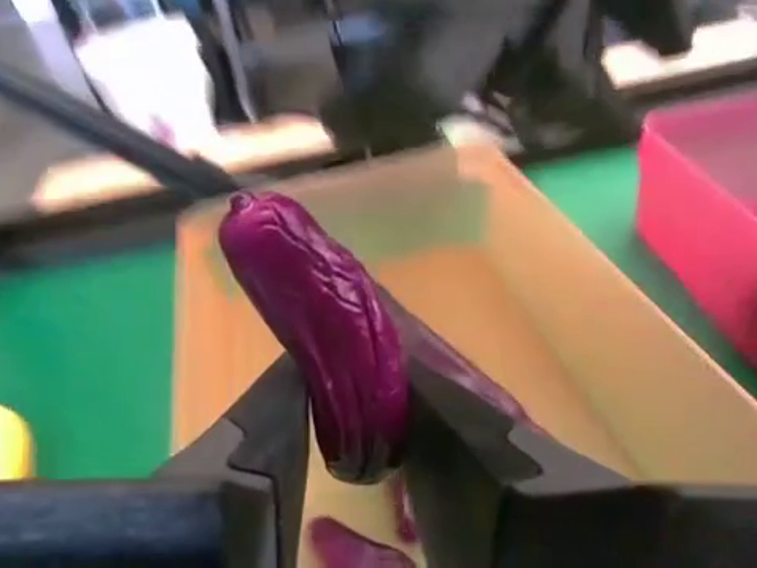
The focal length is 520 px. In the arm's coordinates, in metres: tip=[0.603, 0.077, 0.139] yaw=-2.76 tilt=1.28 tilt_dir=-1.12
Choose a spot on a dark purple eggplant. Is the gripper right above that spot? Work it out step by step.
Dark purple eggplant: pixel (318, 336)
Where the gripper would land: (354, 372)
Offset right in the picture ≈ -0.003 m
Offset up in the picture ≈ -0.012 m (measured in the arm's xy plane; from this camera angle, the point appears above the landing spot)
Picture right, in the arm's axes = (cos(yaw), sin(yaw)) = (cos(-2.76), sin(-2.76)) = (-0.928, -0.372)
Picture up, in the arm's axes = (-sin(yaw), cos(yaw)) = (0.372, -0.928)
Move = offset right × picture right + offset up × picture up = -0.003 × (-0.928, -0.372) + (-0.012) × (0.372, -0.928) = (-0.002, 0.012) m
Target = tip + move = (0.603, 0.077) + (-0.002, 0.012) = (0.601, 0.089) m
Length of the move = √((-0.002)² + 0.012²) = 0.012 m
Lined up (within 0.02 m)? 0.012 < 0.02, so yes
